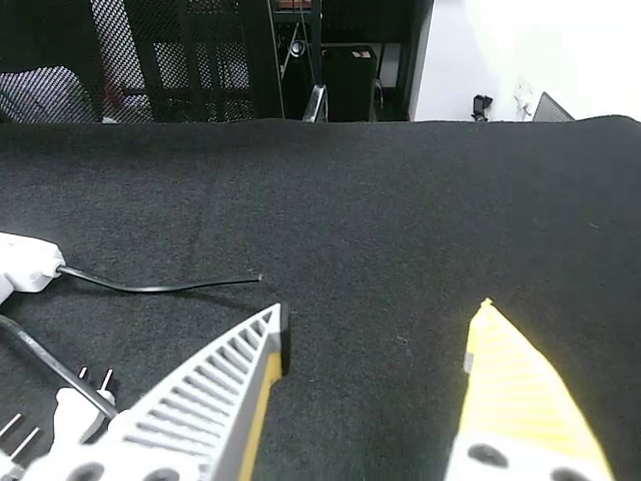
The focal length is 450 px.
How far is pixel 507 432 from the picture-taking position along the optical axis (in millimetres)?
81

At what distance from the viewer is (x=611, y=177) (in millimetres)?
365

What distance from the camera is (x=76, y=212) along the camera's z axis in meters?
0.324

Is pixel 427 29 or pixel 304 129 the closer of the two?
pixel 304 129

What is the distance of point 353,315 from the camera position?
25.9 cm

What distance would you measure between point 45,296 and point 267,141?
0.214 meters

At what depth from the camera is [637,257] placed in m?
0.298

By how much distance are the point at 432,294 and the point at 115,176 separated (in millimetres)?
255

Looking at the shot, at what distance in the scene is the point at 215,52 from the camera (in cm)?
52.0

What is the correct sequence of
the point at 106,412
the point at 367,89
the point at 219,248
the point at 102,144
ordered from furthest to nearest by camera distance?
1. the point at 367,89
2. the point at 102,144
3. the point at 219,248
4. the point at 106,412

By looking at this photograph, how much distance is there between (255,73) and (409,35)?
48.95 inches

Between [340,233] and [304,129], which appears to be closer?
[340,233]

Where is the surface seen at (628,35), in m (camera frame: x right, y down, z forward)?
(0.678, -0.425, 0.963)

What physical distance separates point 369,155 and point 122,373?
0.830ft

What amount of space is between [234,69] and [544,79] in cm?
116.5

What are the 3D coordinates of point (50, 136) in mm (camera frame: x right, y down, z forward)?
(-229, -87, 404)

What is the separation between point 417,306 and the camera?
0.265 meters

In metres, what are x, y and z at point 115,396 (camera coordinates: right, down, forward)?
(-0.094, 0.078, 0.221)

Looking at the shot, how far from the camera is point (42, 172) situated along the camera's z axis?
14.23 inches

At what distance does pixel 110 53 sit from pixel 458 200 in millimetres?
450

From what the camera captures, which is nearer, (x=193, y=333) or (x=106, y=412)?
(x=106, y=412)

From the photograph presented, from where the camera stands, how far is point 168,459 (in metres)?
0.073

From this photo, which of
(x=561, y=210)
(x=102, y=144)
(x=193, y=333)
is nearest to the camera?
(x=193, y=333)
